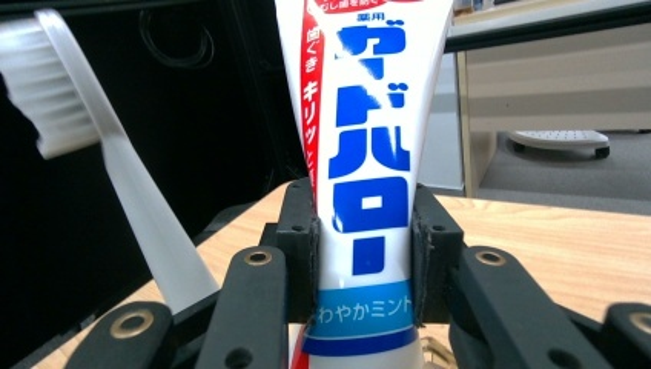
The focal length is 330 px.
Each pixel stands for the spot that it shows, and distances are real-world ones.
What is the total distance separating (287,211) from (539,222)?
0.334 meters

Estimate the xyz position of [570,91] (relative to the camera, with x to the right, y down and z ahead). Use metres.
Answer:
(0.800, -0.302, 1.079)

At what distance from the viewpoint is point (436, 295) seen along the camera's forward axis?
0.255 ft

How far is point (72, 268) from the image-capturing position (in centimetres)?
105.4

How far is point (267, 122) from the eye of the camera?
135.9 centimetres

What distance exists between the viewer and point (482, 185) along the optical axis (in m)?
1.560

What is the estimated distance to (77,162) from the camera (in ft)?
3.372

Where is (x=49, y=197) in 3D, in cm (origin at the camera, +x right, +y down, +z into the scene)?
(-81.3, 3.9, 97.9)

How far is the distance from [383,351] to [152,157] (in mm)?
1337

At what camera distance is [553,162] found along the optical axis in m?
1.603

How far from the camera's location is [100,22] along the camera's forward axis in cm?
101.9

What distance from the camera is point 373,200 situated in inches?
3.32

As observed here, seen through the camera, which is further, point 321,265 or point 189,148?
point 189,148

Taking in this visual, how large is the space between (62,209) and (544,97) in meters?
1.593

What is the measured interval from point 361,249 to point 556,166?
183.5cm

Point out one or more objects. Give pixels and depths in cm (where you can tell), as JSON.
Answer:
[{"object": "white toothbrush", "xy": [115, 162]}, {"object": "white toothpaste tube", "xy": [367, 154], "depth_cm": 8.6}]

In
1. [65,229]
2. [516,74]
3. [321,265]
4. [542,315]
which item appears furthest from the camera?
[516,74]

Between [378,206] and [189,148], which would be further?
[189,148]
